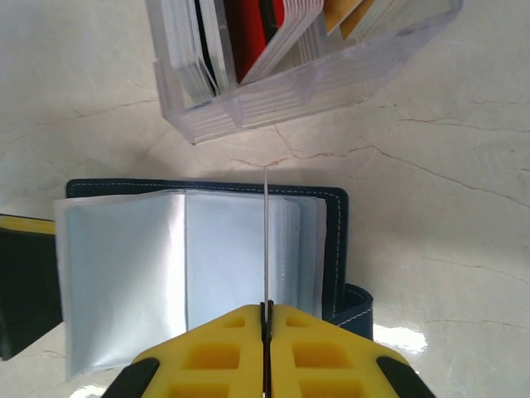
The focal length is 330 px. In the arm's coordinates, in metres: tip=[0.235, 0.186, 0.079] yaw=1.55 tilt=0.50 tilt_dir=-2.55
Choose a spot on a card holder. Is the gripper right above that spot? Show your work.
Card holder: at (346, 303)
Where the gripper would land: (300, 275)
Gap right in the picture ≈ 0.019 m
Gap up in the picture ≈ -0.014 m
Picture right, in the arm's axes = (cos(yaw), sin(yaw)) = (cos(1.55), sin(1.55)) = (0.021, 1.000)
Picture up, in the arm's axes = (-sin(yaw), cos(yaw)) = (-1.000, 0.021)
Move = gap right * picture right + gap up * picture up = 0.019 * (0.021, 1.000) + (-0.014) * (-1.000, 0.021) = (0.014, 0.019) m
New position = tip + move = (0.235, 0.186) + (0.014, 0.019) = (0.249, 0.205) m
Length of the move = sqrt(0.014^2 + 0.019^2) = 0.024 m
Lined up (within 0.02 m)? 0.024 >= 0.02, so no
